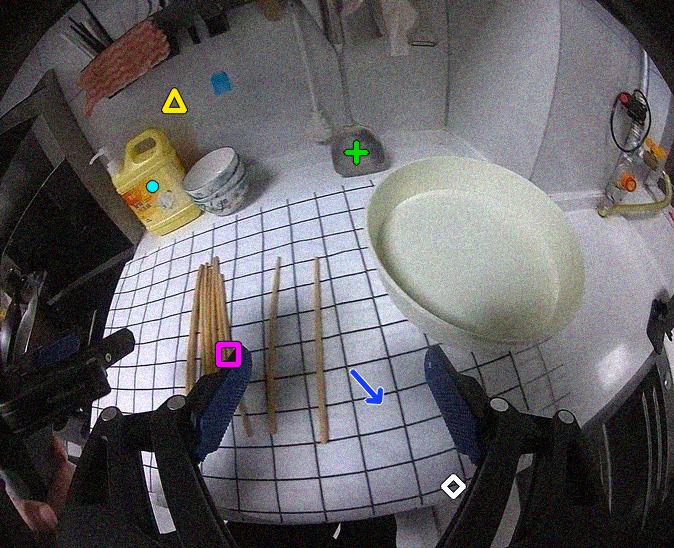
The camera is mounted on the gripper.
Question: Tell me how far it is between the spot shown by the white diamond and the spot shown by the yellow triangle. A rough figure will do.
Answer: About 68 centimeters

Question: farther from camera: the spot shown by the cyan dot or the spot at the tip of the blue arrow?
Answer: The spot shown by the cyan dot

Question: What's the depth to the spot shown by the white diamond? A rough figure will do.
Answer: About 18 centimeters

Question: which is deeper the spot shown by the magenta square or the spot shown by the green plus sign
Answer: The spot shown by the green plus sign

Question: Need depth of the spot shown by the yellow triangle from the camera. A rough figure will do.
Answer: About 31 centimeters

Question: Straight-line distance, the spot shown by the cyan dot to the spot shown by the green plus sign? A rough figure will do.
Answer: About 38 centimeters

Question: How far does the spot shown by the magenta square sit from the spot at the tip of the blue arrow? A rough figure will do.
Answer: About 19 centimeters

